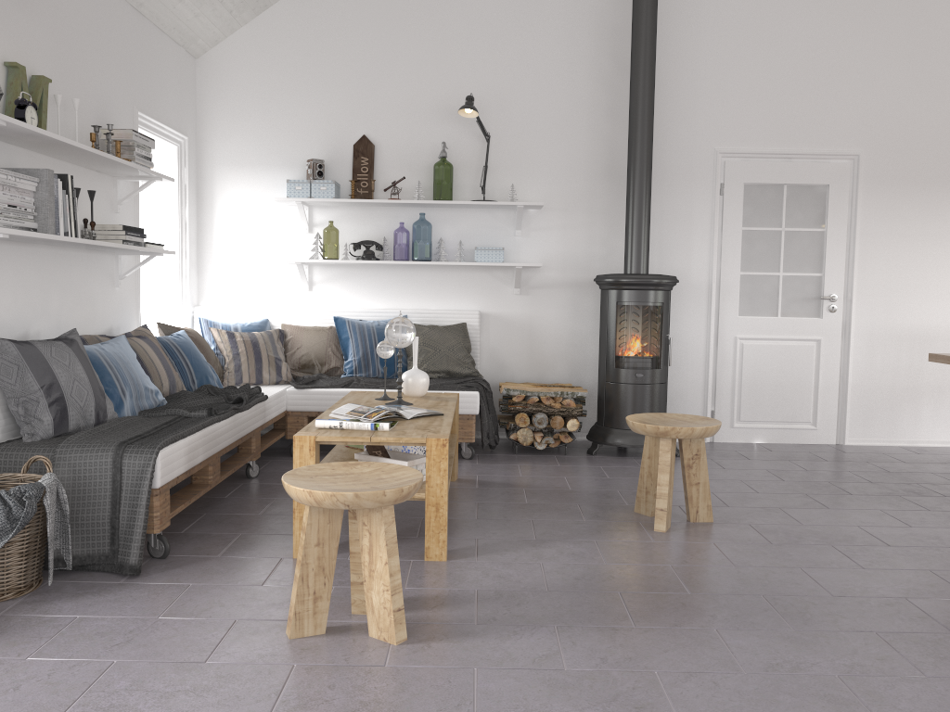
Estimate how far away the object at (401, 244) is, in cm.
568.7
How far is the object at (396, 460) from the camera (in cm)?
342.5
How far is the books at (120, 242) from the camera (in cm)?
425.9
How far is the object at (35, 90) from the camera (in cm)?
356.0
